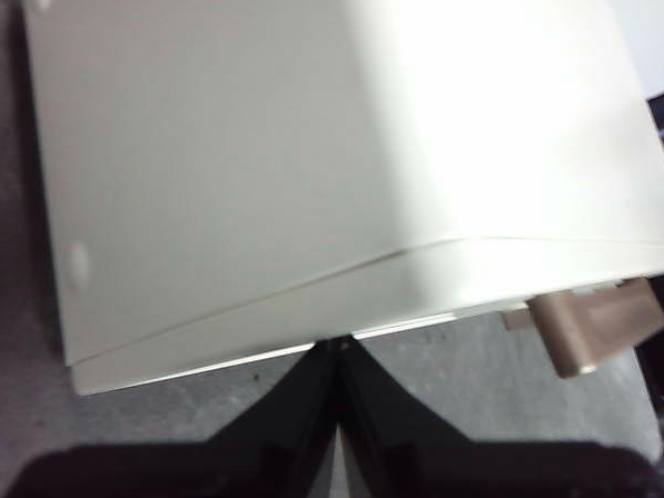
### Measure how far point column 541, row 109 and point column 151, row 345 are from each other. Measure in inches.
about 5.1 in

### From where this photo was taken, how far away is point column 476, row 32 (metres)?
about 0.114 m

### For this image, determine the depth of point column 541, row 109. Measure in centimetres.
about 13.4 cm

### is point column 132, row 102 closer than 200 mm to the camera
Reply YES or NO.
YES

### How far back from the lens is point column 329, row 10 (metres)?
about 0.105 m

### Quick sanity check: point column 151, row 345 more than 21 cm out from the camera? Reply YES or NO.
NO

